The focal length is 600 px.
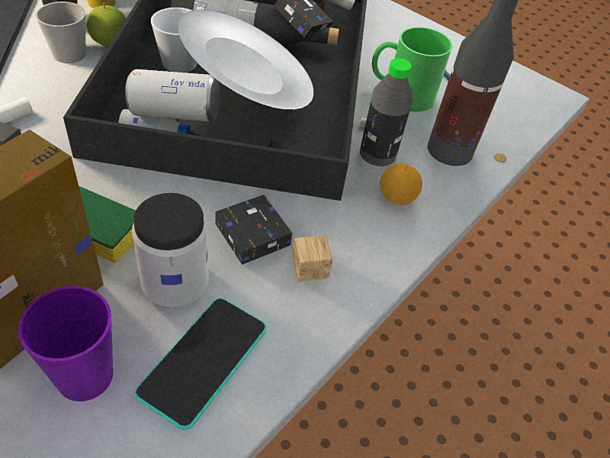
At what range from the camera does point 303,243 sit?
0.768 meters

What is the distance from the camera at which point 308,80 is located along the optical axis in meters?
1.004

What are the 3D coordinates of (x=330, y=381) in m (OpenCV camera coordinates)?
(0.058, 0.345, 1.364)

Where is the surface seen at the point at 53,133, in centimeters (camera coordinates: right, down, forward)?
(-38.4, -14.6, 91.7)

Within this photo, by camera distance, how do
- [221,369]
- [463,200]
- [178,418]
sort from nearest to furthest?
[178,418] < [221,369] < [463,200]

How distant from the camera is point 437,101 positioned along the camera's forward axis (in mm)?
1074

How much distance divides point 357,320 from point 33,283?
374mm

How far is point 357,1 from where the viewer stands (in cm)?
127.6

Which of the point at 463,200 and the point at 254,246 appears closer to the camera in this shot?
the point at 254,246

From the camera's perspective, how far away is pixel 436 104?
3.498 feet

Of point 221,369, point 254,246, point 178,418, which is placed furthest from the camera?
point 254,246

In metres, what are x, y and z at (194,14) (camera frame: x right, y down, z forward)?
(-0.174, -0.337, 0.948)

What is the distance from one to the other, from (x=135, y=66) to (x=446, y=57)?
53.1cm

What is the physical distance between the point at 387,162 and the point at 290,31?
0.327 meters

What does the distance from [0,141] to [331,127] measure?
19.52 inches

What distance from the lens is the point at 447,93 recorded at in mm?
897

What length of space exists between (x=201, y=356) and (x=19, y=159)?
285mm

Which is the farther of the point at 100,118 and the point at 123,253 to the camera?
the point at 100,118

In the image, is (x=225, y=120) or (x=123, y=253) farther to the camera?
(x=225, y=120)

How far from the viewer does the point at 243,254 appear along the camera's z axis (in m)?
0.772

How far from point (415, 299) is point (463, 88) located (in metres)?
0.781

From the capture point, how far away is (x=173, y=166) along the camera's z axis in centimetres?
87.3

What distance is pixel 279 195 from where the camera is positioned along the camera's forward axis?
87.9cm
